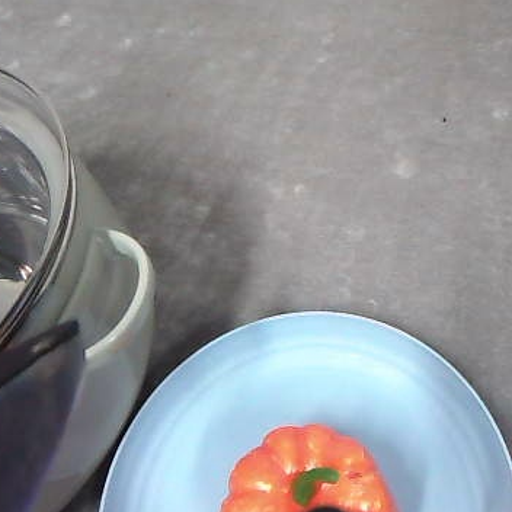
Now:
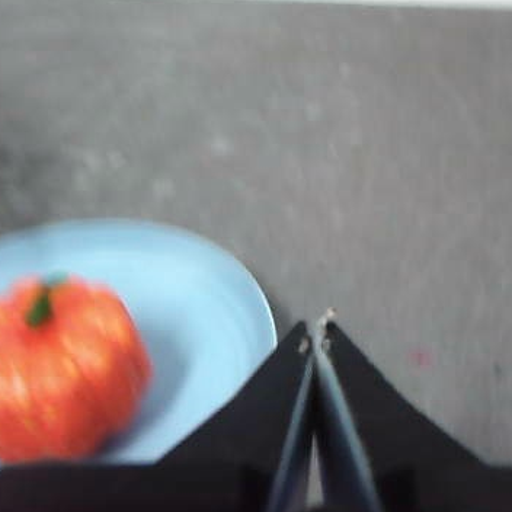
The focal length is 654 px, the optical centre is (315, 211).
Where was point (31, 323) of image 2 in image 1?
[300, 502]
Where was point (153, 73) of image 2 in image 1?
[316, 54]
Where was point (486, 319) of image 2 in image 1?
out of view
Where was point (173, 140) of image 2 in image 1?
[354, 161]
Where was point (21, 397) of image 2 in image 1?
out of view
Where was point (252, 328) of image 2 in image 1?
[482, 450]
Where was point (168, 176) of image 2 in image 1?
[357, 217]
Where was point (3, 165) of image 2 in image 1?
[191, 197]
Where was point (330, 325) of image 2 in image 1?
on the gripper
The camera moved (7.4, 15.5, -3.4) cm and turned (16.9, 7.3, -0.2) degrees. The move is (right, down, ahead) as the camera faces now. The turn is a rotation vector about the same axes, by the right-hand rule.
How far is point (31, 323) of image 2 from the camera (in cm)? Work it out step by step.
In image 1: (300, 502)
Lens distortion: small
Corrected for the turn = (300, 502) rotated by (-16.9, -7.3, 0.2) degrees = (202, 783)
Shift in y = 783 - 323 = 460 px
Pixels from centre = 783 - 211 = 572 px
Depth = (focal length * move down - pixels from centre * move ahead) / shift = (654 * 15.5 - 572 * (-3.4)) / 460 = (10137 - (-1944.8)) / 460 = 12081.8 / 460 = 26.3 cm
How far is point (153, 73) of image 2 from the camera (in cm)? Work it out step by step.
In image 1: (316, 54)
Lens distortion: small
Corrected for the turn = (316, 54) rotated by (-16.9, -7.3, 0.2) degrees = (233, 250)
Shift in y = 250 - 73 = 177 px
Pixels from centre = 250 - 211 = 39 px
Depth = (focal length * move down - pixels from centre * move ahead) / shift = (654 * 15.5 - 39 * (-3.4)) / 177 = (10137 - (-132.6)) / 177 = 10269.6 / 177 = 58.0 cm
